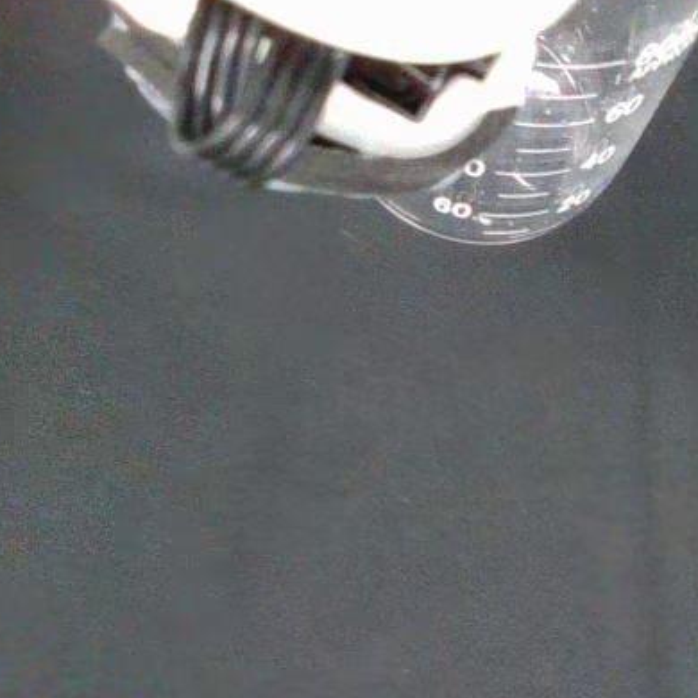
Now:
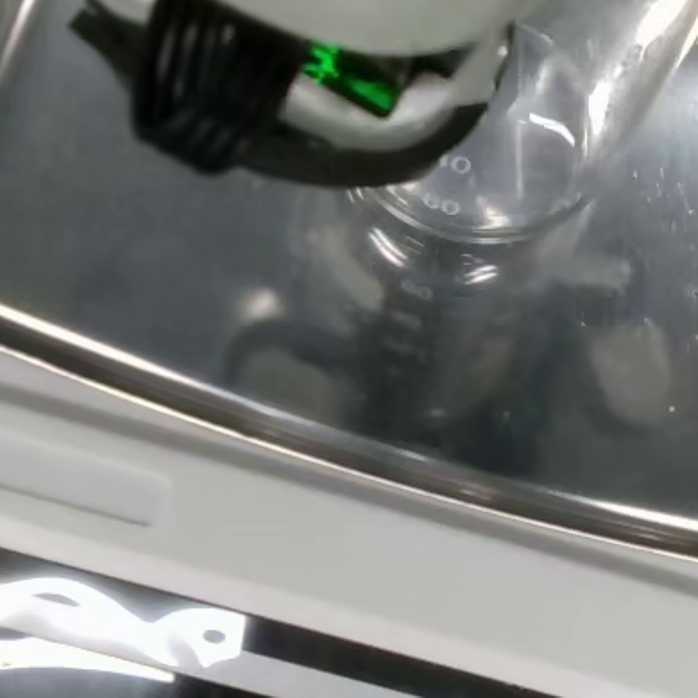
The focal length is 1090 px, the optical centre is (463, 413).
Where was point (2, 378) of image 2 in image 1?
out of view
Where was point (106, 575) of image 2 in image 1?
out of view
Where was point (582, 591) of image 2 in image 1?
out of view
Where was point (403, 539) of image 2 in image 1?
out of view
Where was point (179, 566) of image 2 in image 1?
out of view
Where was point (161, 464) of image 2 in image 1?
out of view
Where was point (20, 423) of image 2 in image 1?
out of view
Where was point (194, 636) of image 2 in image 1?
out of view
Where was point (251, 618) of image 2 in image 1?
out of view
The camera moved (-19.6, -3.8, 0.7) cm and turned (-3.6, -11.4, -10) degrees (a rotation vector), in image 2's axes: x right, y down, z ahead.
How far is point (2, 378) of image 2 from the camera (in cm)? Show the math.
In image 1: out of view, so can't triangulate
Depth ≈ 17.6 cm
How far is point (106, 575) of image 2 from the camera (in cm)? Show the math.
In image 1: out of view, so can't triangulate
Depth ≈ 17.4 cm
